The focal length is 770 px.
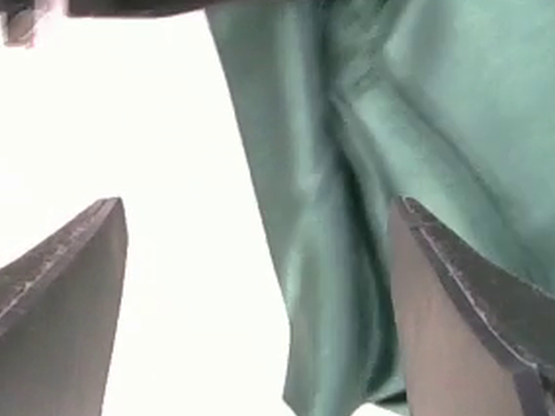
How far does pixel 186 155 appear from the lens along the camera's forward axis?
10.01 inches

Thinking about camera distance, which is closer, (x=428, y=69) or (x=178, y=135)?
(x=428, y=69)

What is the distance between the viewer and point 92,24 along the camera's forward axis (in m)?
0.26

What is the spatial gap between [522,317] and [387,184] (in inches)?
5.36

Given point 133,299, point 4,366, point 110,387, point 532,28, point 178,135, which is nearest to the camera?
point 4,366

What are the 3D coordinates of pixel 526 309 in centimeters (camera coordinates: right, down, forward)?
(2.9, 1.2, 9.1)

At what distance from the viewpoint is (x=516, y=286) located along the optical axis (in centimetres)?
9.9

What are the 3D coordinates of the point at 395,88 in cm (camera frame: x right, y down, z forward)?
(3.3, -3.3, 21.3)

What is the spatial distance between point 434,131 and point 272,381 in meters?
0.11

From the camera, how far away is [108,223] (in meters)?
0.13

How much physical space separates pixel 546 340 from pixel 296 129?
0.15 m

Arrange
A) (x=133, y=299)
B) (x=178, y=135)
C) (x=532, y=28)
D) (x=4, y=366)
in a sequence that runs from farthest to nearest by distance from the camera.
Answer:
(x=133, y=299) → (x=178, y=135) → (x=532, y=28) → (x=4, y=366)

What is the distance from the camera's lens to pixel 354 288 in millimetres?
234

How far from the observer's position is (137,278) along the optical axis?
0.928 ft

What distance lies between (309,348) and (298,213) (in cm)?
4.3

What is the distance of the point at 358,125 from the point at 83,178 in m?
0.11

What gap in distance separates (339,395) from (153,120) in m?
0.11

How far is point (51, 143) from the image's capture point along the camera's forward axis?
0.922 ft

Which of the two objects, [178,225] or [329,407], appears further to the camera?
[178,225]

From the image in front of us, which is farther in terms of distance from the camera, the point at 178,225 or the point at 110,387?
the point at 110,387

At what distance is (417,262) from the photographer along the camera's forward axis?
11.7 centimetres

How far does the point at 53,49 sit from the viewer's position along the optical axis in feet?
0.87

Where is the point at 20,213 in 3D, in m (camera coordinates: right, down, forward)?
(-0.100, 0.002, 0.301)
